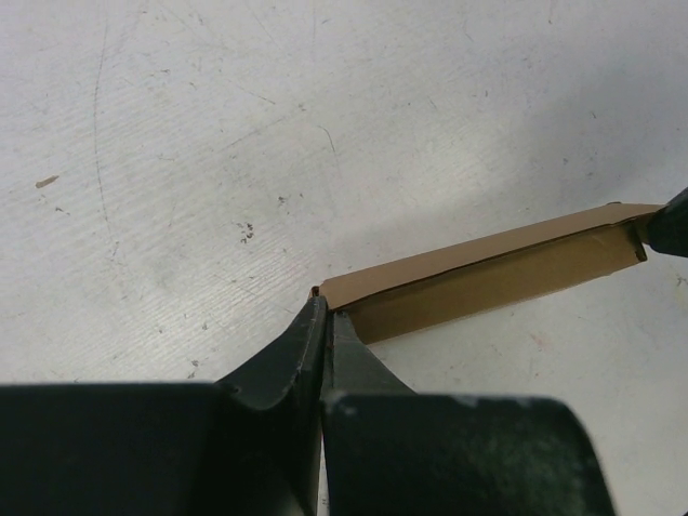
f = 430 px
Looking at this photo, what's the depth of the spot at column 101, row 60?
A. 9.5 in B. 4.8 in
A
Looking at this photo, what's the depth of the spot at column 111, row 311?
A. 2.6 in B. 8.7 in C. 4.7 in
B
Looking at this photo, what's the depth of the spot at column 492, row 245?
A. 6.4 in B. 3.9 in
A
Looking at this photo, what's the depth of the spot at column 353, row 157?
A. 9.8 in B. 4.5 in C. 2.1 in D. 1.0 in
A
